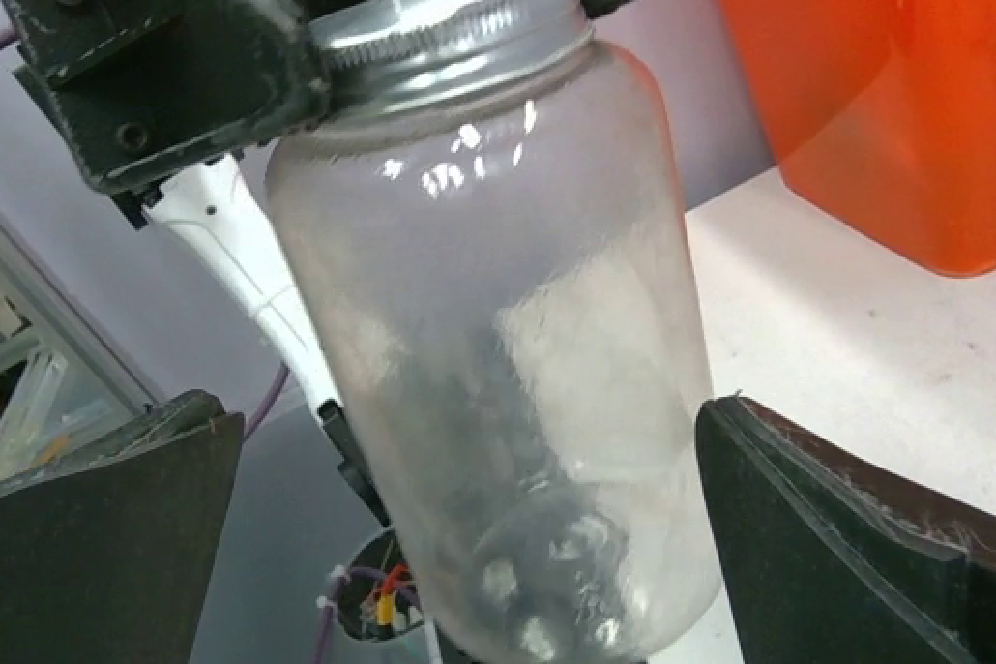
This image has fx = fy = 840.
Operator: Are my fingertips within 1 cm of the lidded jar seen at x=499, y=328?
Robot: no
